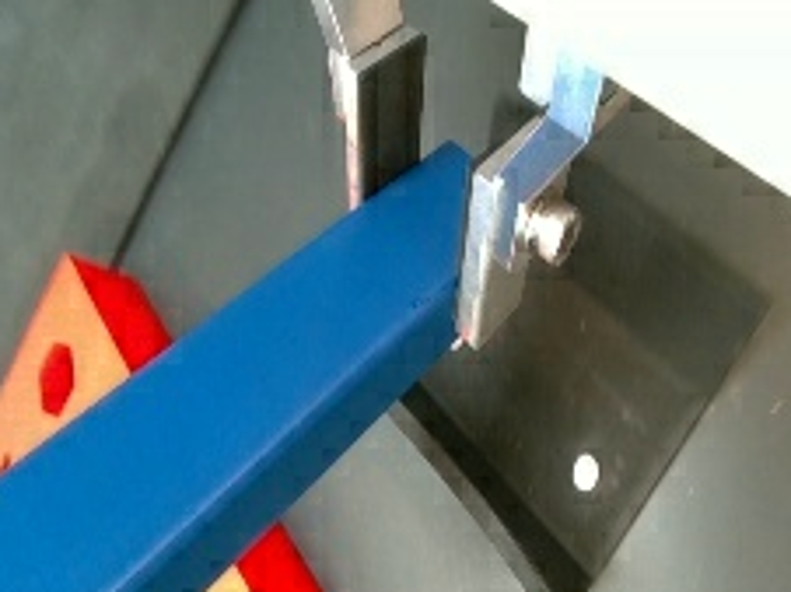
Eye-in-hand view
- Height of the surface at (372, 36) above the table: 14.0 cm
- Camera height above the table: 25.3 cm
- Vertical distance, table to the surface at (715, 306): 3.1 cm
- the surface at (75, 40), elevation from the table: 5.9 cm
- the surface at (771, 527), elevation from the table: 0.0 cm
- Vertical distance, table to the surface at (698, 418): 0.0 cm
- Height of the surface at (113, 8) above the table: 5.1 cm
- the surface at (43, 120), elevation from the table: 5.7 cm
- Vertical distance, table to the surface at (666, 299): 2.3 cm
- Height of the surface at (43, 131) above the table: 5.6 cm
